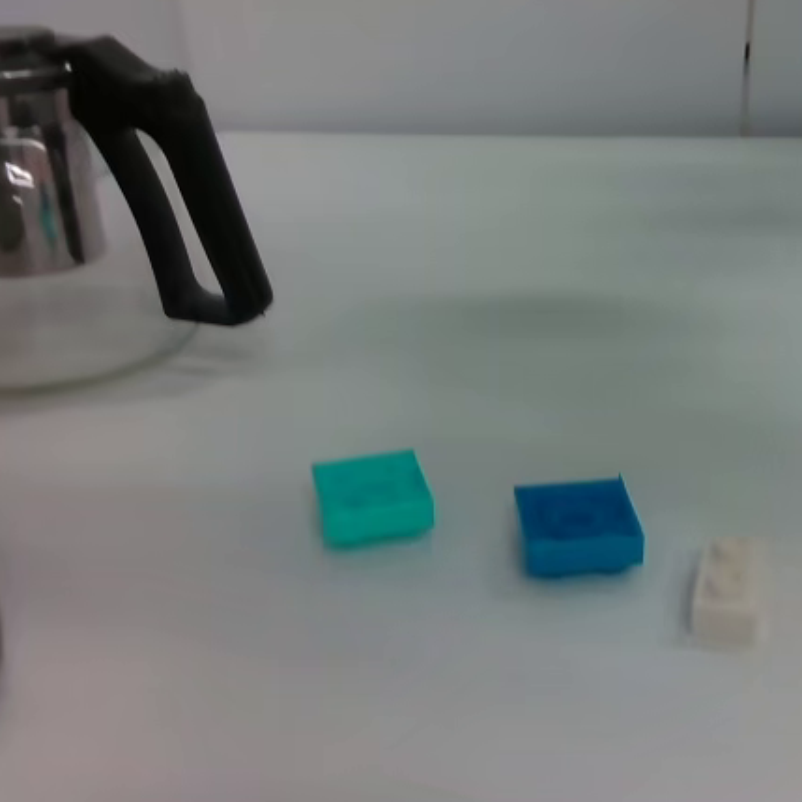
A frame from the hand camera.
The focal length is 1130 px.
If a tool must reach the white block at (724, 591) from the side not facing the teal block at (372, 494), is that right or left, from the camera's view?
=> right
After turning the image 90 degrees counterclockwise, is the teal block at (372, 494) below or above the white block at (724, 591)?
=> below
